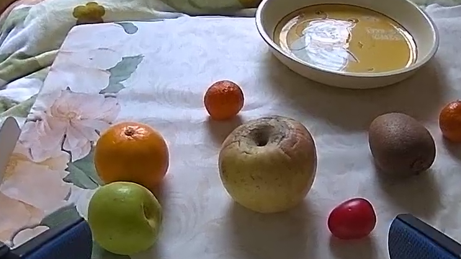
**In image terms, which way, left or right, should the gripper shift to go from the orange at (131,150) over to the tomato at (351,220)?**
right

**In top-left-origin pixel coordinates, is the y of the orange at (131,150) minus the y of the tomato at (351,220) positive or negative?**
negative

**To swap the places of the orange at (131,150) and the tomato at (351,220), which way in the image must the orange at (131,150) move, left or right?**
right

